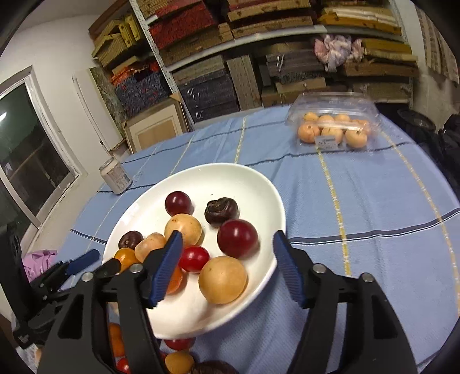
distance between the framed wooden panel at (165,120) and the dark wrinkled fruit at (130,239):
1.21m
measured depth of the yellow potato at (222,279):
0.13m
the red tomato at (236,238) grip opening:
0.04m
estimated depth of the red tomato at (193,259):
0.16m
